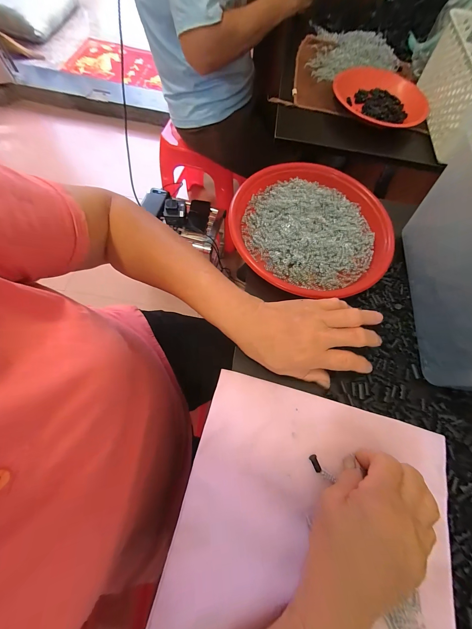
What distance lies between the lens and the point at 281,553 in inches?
8.40

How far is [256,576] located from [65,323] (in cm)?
26.8

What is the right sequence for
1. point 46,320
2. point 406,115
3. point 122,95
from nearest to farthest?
point 46,320 → point 406,115 → point 122,95

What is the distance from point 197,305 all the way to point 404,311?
281 mm

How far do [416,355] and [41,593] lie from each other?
1.318 ft

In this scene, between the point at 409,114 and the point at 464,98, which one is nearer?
the point at 464,98

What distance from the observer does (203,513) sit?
23.1cm

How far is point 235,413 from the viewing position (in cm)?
27.3

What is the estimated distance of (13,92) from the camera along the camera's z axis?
1.50 meters

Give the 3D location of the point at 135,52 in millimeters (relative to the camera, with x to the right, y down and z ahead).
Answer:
(-750, -1998, 1891)

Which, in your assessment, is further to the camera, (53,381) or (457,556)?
(457,556)

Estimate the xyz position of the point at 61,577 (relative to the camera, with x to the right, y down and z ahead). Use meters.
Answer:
(-0.115, 0.175, 0.170)

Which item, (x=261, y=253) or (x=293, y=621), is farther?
(x=261, y=253)

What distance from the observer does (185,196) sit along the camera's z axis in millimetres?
1004

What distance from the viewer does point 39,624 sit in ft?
0.52

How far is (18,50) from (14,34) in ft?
0.29

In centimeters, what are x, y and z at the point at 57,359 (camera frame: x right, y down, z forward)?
(-13.8, 3.5, 19.9)

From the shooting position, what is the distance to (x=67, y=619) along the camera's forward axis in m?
0.17

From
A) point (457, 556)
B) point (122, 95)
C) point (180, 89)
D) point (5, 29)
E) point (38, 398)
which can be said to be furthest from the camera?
point (5, 29)

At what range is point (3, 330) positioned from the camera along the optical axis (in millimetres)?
178

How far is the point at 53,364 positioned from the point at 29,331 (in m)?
0.03

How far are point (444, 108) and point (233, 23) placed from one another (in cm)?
46.3

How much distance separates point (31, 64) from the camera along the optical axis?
1.71m
